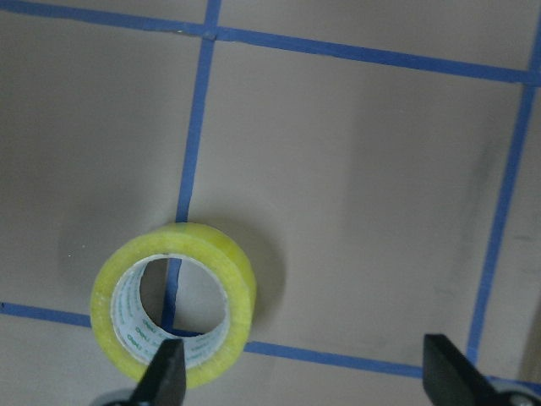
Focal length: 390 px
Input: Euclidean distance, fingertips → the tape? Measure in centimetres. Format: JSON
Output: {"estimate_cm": 16.8}
